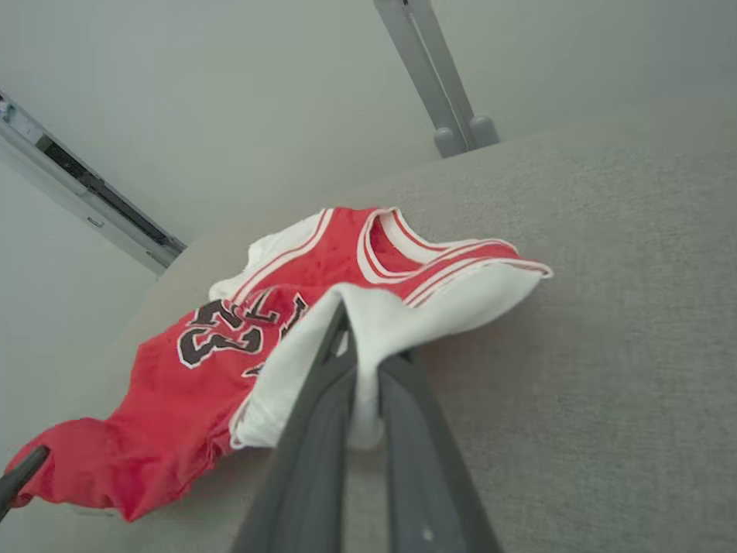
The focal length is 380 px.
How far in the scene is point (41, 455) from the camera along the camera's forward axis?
0.258 meters

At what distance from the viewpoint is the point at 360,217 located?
364 mm

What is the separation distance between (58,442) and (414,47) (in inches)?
26.51

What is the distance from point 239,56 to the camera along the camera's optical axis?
701 millimetres

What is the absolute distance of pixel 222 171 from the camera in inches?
37.95

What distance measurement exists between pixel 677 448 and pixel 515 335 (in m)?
0.086

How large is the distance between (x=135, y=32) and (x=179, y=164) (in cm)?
33.5

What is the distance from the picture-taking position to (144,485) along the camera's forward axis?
0.257 metres

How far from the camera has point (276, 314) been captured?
30.9 cm

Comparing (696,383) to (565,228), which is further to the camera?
(565,228)

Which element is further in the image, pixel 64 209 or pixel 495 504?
pixel 64 209

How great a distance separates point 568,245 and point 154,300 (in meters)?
0.579

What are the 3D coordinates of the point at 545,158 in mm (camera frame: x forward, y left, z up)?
(315, -144, 96)

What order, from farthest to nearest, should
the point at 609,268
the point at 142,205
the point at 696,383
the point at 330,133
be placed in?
the point at 142,205 → the point at 330,133 → the point at 609,268 → the point at 696,383

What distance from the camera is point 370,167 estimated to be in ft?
2.713

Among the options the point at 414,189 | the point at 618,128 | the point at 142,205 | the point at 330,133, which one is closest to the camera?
the point at 618,128

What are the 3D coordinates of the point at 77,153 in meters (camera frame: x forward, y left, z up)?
(1.061, 0.848, 0.359)

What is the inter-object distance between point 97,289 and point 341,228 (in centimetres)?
90.9

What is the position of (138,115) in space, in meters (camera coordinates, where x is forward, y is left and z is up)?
(0.886, 0.552, 0.388)

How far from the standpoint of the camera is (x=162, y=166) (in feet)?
3.300

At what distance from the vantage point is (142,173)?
1059 millimetres

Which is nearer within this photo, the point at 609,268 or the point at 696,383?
the point at 696,383

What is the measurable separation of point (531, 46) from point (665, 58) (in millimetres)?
177
